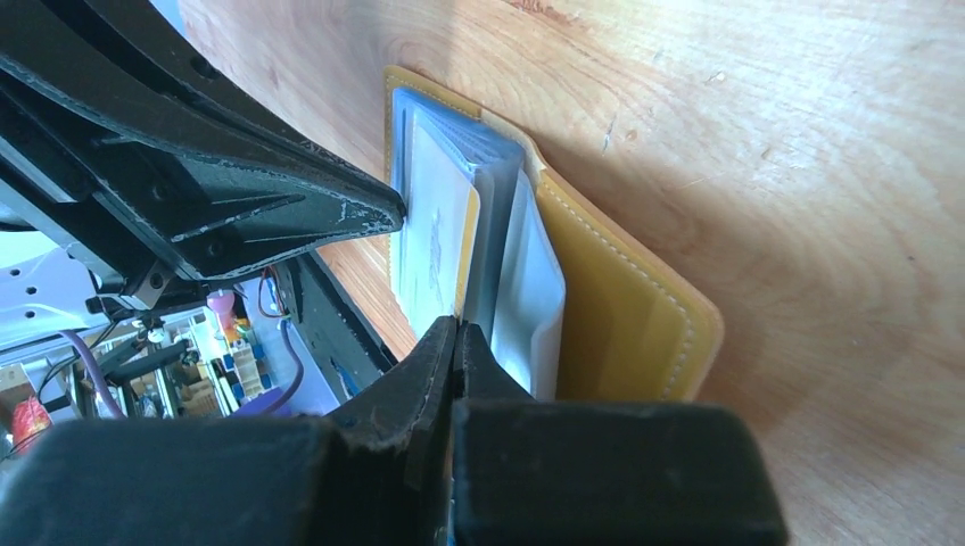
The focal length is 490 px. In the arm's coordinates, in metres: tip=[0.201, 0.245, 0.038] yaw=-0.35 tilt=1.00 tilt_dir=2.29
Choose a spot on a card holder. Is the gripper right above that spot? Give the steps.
Card holder: at (641, 334)
Going straight down, the gripper lands at: (524, 303)
Offset right in the picture ~ 0.052 m
Offset up in the picture ~ 0.020 m, ignoring height (the point only appears below the landing spot because of the viewpoint)
Picture right, in the arm's axes = (cos(yaw), sin(yaw)) = (cos(-0.35), sin(-0.35)) = (0.939, -0.343)
Picture up, in the arm's axes = (-sin(yaw), cos(yaw)) = (0.343, 0.939)
Move = offset right * picture right + offset up * picture up = 0.052 * (0.939, -0.343) + 0.020 * (0.343, 0.939) = (0.056, 0.001) m
Target = tip + move = (0.201, 0.245) + (0.056, 0.001) = (0.257, 0.246) m
Distance to move = sqrt(0.056**2 + 0.001**2) = 0.056 m
Lined up (within 0.02 m)? 0.056 >= 0.02, so no
